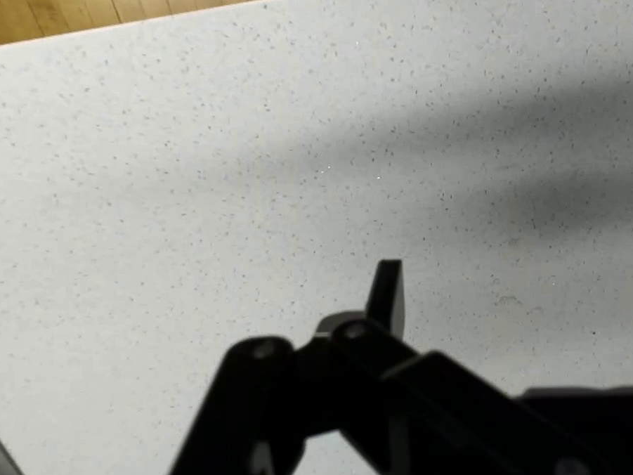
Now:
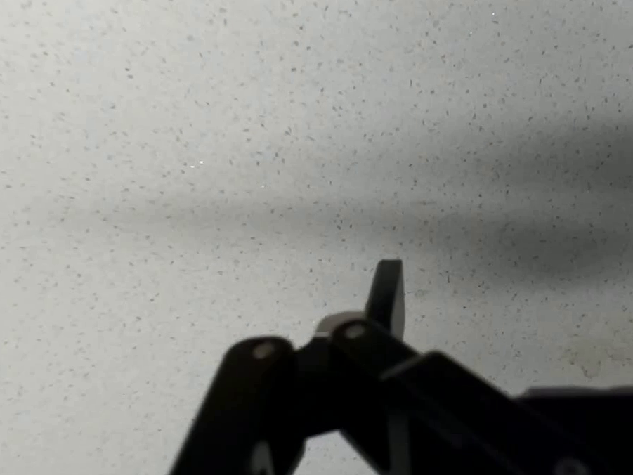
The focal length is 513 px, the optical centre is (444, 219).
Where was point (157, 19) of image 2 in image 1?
[283, 61]
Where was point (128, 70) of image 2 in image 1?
[265, 105]
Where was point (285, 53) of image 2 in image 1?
[384, 68]
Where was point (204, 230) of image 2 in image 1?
[336, 221]
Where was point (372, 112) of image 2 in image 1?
[456, 102]
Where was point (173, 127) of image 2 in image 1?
[304, 143]
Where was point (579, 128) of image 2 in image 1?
[623, 82]
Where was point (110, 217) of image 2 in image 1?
[262, 224]
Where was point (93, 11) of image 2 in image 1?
[235, 64]
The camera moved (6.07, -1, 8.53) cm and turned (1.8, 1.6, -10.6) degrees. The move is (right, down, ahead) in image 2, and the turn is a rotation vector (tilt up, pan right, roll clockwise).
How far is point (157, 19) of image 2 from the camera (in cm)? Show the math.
In image 1: (283, 61)
Lens distortion: small
With the camera's turn undone = (283, 61) rotated by (-1.8, -1.6, 10.6) degrees = (299, 49)
Parallax in x = 299 − 157 = 142 px
Pixels from centre = 299 − 444 = -145 px
Depth = (focal length × move right − pixels from centre × move ahead) ÷ parallax = (513 × 6.07 − (-145) × 8.53) ÷ 142 = (3113.91 − (-1236.85)) ÷ 142 = 4350.76 ÷ 142 = 30.6 cm
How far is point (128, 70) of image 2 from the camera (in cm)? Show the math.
In image 1: (265, 105)
Lens distortion: small
With the camera's turn undone = (265, 105) rotated by (-1.8, -1.6, 10.6) degrees = (273, 88)
Parallax in x = 273 − 128 = 145 px
Pixels from centre = 273 − 444 = -171 px
Depth = (focal length × move right − pixels from centre × move ahead) ÷ parallax = (513 × 6.07 − (-171) × 8.53) ÷ 145 = (3113.91 − (-1458.63)) ÷ 145 = 4572.54 ÷ 145 = 31.5 cm
